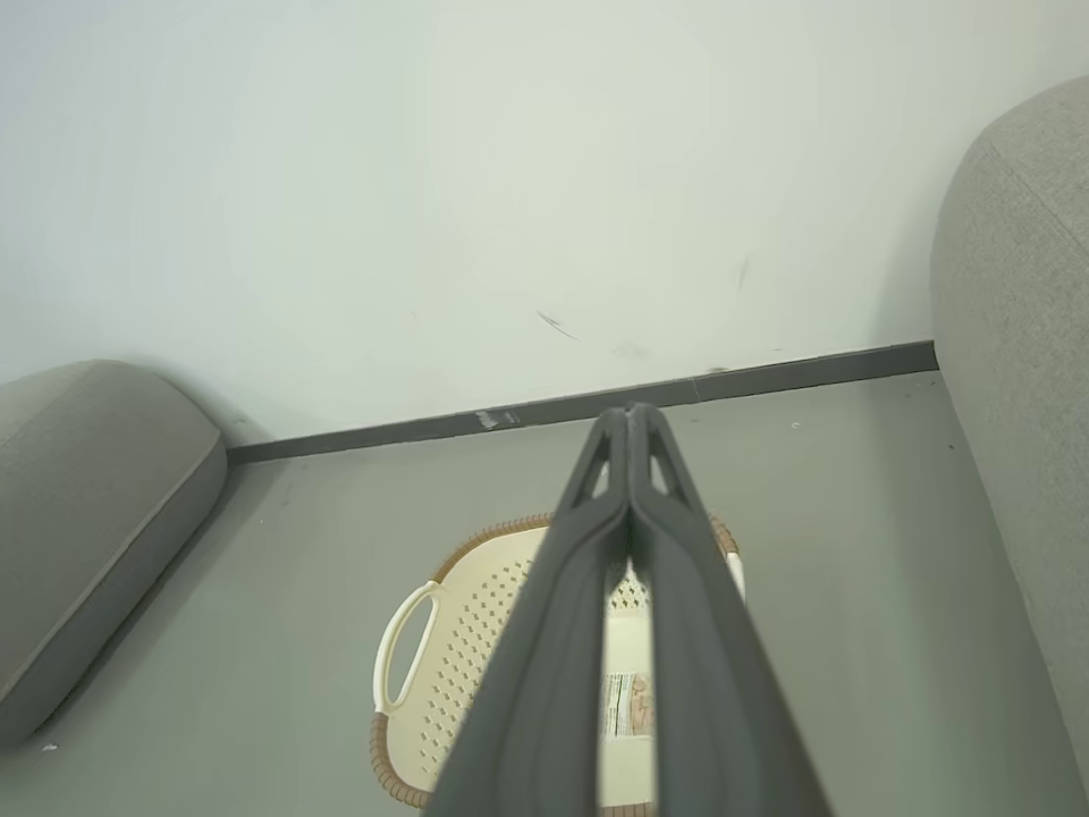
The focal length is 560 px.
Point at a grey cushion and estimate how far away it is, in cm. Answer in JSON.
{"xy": [20, 522], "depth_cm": 69.2}
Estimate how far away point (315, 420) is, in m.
0.99
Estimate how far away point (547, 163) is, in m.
0.57
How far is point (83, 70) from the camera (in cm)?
59.7
